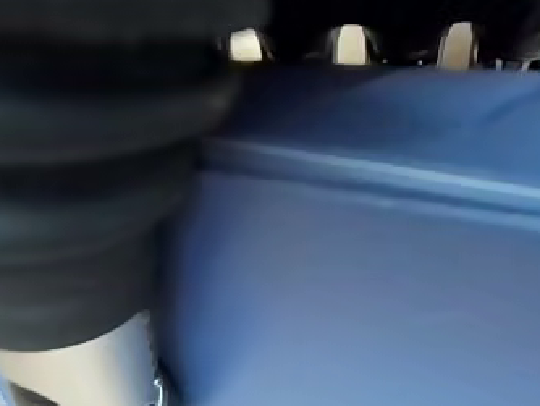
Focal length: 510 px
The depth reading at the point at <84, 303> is 7.2 centimeters.
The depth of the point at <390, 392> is 7.3 centimeters.
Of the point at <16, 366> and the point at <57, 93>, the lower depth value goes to the point at <57, 93>.
